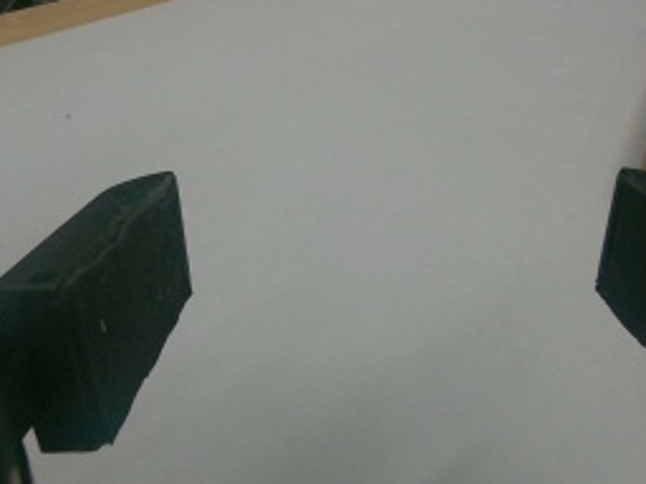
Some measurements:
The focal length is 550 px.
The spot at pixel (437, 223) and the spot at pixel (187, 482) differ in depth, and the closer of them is the spot at pixel (187, 482).
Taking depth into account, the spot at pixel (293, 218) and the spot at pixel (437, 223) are 0.06 m apart.
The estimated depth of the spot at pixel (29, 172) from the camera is 0.25 m.
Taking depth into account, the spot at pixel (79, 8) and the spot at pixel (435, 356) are 0.34 m apart.
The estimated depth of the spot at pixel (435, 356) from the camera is 0.18 m.
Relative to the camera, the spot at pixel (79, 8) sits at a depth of 0.37 m.
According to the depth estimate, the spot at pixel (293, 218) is 0.23 m from the camera.
